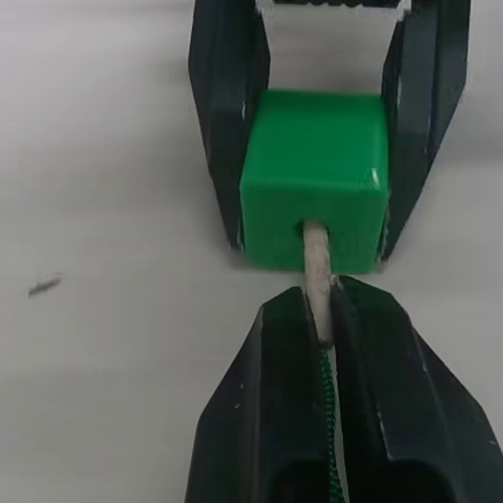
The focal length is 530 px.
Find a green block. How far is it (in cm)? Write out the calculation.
Position in the image: (316, 166)
Edges: (242, 178), (387, 185)
Size in the image = √((387 − 242)² + (185 − 178)²) = 145 px
Physical size ≈ 2.8 cm
Distance from the camera = focal length × physical size ÷ size in the image = 530 × 2.8 ÷ 145 = 10.2 cm
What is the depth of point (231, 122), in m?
0.109
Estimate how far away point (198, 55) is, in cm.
11.3
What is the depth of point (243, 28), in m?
0.118
